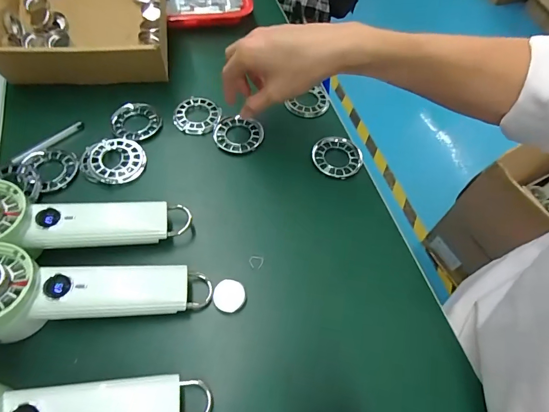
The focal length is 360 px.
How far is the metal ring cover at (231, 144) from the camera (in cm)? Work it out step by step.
Edge pixels: (212, 135), (264, 135)
True span ~ 6.3 cm
Apparent span = 264 - 212 = 52 px
Depth = focal length * true span / apparent span = 360 * 6.3 / 52 = 43.6 cm
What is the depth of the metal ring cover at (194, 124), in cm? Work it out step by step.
Edge pixels: (172, 116), (221, 116)
True span ~ 6.1 cm
Apparent span = 221 - 172 = 49 px
Depth = focal length * true span / apparent span = 360 * 6.1 / 49 = 44.8 cm
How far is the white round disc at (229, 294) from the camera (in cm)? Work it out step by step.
Edge pixels: (228, 279), (228, 313)
True span ~ 3.2 cm
Apparent span = 313 - 279 = 34 px
Depth = focal length * true span / apparent span = 360 * 3.2 / 34 = 33.9 cm
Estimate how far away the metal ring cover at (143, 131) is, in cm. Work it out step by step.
Edge pixels: (110, 122), (162, 122)
True span ~ 6.3 cm
Apparent span = 162 - 110 = 52 px
Depth = focal length * true span / apparent span = 360 * 6.3 / 52 = 43.6 cm
